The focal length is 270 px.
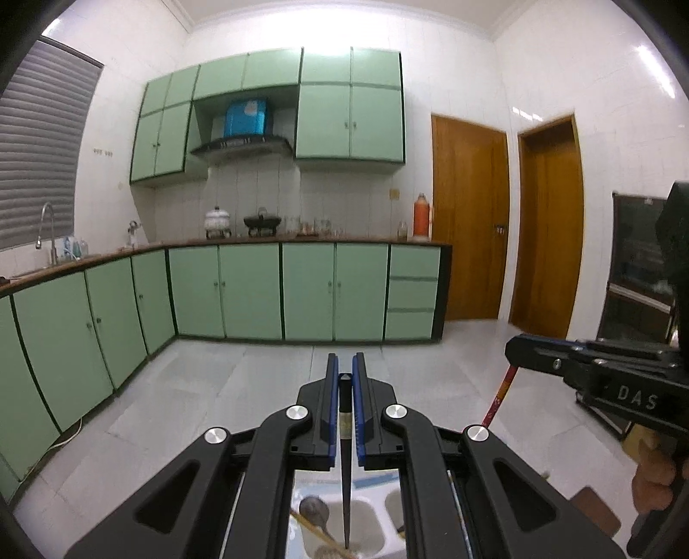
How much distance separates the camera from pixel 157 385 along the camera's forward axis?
4.029 ft

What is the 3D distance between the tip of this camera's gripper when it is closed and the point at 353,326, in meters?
1.78

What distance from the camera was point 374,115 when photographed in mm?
1600

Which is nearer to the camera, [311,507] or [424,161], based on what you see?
[311,507]

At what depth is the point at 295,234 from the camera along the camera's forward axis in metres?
1.84

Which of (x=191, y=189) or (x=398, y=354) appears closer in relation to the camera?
(x=398, y=354)

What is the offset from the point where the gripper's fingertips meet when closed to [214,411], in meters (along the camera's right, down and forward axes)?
(-0.656, 0.567, 0.997)

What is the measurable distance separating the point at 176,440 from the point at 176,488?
4.092ft

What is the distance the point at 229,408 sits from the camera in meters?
1.17

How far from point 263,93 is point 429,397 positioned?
8.031 ft

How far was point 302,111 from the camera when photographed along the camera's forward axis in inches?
61.86

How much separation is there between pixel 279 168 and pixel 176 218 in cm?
112.7

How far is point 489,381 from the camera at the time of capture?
1.43 meters

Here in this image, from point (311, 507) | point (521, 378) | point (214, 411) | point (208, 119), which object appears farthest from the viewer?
point (208, 119)

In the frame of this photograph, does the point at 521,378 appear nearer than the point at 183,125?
Yes

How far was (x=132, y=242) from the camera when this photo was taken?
169.5 centimetres

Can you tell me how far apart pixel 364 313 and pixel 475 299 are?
4.409ft

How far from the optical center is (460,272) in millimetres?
2391

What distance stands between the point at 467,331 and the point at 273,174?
2247 millimetres

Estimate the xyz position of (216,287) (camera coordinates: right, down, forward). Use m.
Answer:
(-0.938, -0.039, 1.783)

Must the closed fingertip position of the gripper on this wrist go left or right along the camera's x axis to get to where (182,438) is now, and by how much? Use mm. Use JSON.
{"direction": "left", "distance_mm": 728}

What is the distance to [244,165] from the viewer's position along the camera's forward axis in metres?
2.06

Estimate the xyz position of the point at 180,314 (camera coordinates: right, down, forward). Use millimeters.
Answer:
(-1315, 172, 1825)

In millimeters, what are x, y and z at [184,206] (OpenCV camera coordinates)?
(-1537, -832, 2103)

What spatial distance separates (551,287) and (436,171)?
154.9cm

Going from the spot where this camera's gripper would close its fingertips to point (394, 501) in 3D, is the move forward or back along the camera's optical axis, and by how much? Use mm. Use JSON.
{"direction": "forward", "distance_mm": 65}

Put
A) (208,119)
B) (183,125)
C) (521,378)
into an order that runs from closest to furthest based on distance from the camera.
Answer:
(521,378) → (183,125) → (208,119)
